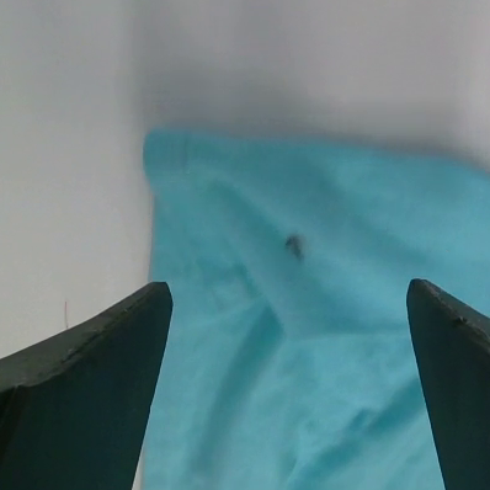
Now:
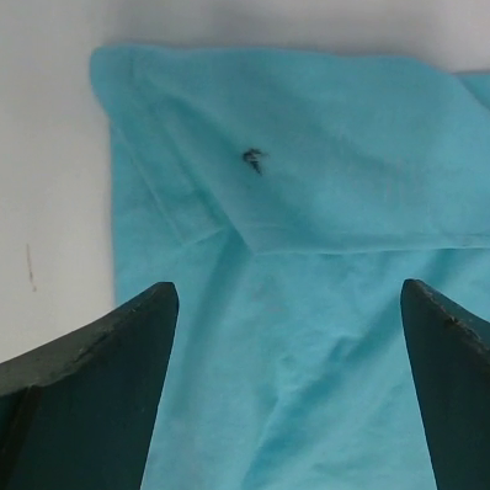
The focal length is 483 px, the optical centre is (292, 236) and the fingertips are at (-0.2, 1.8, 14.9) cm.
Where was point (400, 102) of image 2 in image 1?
[440, 199]
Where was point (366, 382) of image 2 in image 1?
[384, 452]
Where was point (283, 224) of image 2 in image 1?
[320, 308]
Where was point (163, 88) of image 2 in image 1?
[212, 170]
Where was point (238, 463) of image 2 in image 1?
out of view
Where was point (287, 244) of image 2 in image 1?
[322, 328]
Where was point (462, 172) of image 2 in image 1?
out of view
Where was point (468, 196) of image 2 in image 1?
out of view
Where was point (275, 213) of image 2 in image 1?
[312, 298]
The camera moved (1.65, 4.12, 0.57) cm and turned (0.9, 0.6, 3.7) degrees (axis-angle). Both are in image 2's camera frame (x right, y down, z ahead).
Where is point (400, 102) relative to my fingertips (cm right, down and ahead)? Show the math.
Same point in image 1: (440, 199)
Lens distortion: small
Without the rotation = (440, 199) rotated by (-0.9, -0.6, -3.7) degrees = (432, 197)
Parallax in y = 197 - 102 = 95 px
Pixels from centre = 197 - 236 = -39 px
Depth = (focal length * move down - pixels from centre * move ahead) / parallax = (483 * 4.12 - (-39) * 0.57) / 95 = (1989.96 - (-22.23)) / 95 = 2012.19 / 95 = 21.2 cm
Right of the camera = (x - centre x) * depth / focal length = (400 - 292) * 21.2 / 483 = 4.7 cm
Down from the camera = (y - centre y) * depth / focal length = (102 - 236) * 21.2 / 483 = -5.9 cm
Offset = (right, down, depth) - fingertips = (4.7, -5.9, 21.2) - (-0.2, 1.8, 14.9) = (4.9, -7.7, 6.3) cm
Between the fingers? no
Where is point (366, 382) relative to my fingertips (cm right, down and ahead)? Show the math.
Same point in image 1: (384, 452)
Lens distortion: small
Without the rotation = (384, 452) rotated by (-0.9, -0.6, -3.7) degrees = (393, 454)
Parallax in y = 454 - 382 = 72 px
Pixels from centre = 454 - 236 = 218 px
Depth = (focal length * move down - pixels from centre * move ahead) / parallax = (483 * 4.12 - 218 * 0.57) / 72 = (1989.96 - 124.26) / 72 = 1865.7 / 72 = 25.9 cm
Right of the camera = (x - centre x) * depth / focal length = (366 - 292) * 25.9 / 483 = 4.0 cm
Down from the camera = (y - centre y) * depth / focal length = (382 - 236) * 25.9 / 483 = 7.8 cm
Offset = (right, down, depth) - fingertips = (4.0, 7.8, 25.9) - (-0.2, 1.8, 14.9) = (4.2, 6.0, 11.0) cm
Between the fingers? no
